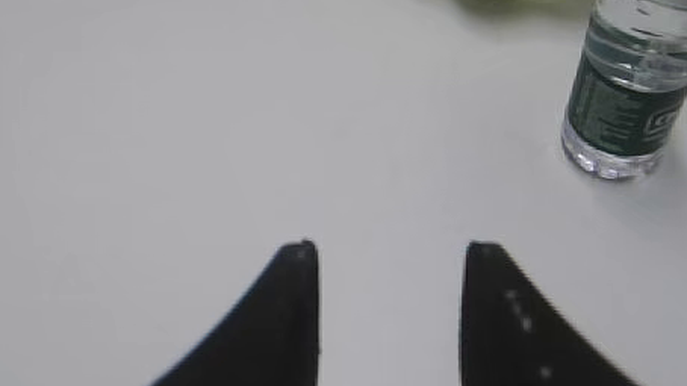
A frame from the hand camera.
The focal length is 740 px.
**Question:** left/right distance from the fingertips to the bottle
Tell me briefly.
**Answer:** 12.8 centimetres right or so.

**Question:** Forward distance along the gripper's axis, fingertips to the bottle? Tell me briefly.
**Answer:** 24.2 centimetres more.

